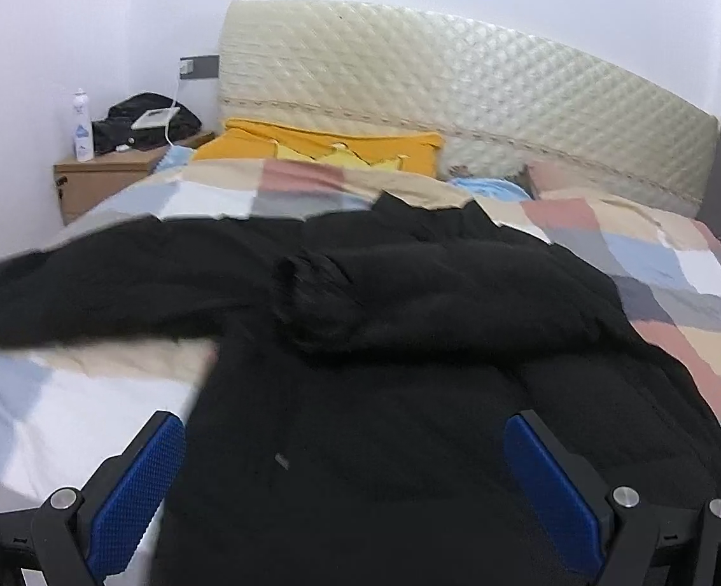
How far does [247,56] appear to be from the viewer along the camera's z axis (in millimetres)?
1009

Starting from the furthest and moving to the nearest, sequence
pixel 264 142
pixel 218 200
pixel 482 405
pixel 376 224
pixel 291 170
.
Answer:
pixel 264 142 > pixel 291 170 > pixel 218 200 > pixel 376 224 > pixel 482 405

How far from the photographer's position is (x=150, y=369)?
1.147 ft

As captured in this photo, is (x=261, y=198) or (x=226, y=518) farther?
(x=261, y=198)

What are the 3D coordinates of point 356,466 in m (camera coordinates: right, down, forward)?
(-0.002, 0.121, 0.255)

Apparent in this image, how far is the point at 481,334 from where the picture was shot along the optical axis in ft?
1.146

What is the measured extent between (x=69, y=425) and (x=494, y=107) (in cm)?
121.0

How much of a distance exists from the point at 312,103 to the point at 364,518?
111.6 centimetres

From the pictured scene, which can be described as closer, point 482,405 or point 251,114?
point 482,405

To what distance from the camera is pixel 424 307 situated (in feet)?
1.179

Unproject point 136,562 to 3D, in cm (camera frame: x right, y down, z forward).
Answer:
(-15.3, 18.6, 18.9)

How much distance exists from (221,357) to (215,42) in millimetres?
1259

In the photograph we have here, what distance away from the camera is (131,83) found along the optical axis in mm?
1162

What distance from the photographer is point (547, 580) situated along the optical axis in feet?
0.574

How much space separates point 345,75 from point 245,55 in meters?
0.322

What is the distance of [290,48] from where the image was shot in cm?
99.0

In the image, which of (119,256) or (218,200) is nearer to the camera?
(119,256)

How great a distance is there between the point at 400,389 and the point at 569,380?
17.8 centimetres

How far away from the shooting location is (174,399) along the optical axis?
1.055ft

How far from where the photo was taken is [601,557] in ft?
0.174

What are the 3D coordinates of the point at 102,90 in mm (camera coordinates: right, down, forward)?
(-919, -740, 1038)

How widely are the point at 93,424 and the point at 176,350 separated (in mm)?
125

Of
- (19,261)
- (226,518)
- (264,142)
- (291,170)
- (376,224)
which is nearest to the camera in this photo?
(226,518)
